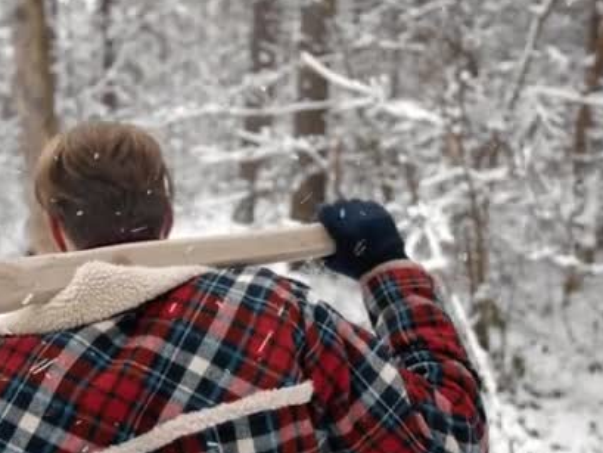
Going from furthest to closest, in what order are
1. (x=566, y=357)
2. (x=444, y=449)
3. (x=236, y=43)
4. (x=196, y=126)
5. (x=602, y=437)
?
(x=196, y=126), (x=236, y=43), (x=566, y=357), (x=602, y=437), (x=444, y=449)

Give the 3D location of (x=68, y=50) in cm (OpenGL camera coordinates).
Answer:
(-531, 400, -1343)

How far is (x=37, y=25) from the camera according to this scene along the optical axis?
17.7ft

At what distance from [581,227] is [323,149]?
10.0 feet

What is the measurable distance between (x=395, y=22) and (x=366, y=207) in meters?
6.17

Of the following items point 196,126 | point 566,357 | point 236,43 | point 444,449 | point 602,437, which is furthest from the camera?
point 196,126

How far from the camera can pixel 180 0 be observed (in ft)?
52.3

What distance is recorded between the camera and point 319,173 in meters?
7.15

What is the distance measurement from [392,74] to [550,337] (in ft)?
11.7

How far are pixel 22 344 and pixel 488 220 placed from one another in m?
5.65

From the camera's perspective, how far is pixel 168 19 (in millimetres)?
17995

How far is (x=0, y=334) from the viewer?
119 centimetres

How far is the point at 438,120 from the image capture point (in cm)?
508

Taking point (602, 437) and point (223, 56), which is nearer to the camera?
point (602, 437)

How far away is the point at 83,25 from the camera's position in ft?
55.9

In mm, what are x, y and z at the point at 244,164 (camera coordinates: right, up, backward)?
(-1009, 1081, -10517)

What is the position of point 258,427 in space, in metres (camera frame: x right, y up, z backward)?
(-0.08, -0.38, -1.13)

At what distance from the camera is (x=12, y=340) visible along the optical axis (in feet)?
3.83

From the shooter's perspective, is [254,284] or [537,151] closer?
[254,284]

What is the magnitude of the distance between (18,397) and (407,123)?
548 cm

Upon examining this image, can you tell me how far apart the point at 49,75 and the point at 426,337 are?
517 cm

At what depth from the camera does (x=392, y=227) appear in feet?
5.70

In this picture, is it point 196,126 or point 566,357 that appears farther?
point 196,126
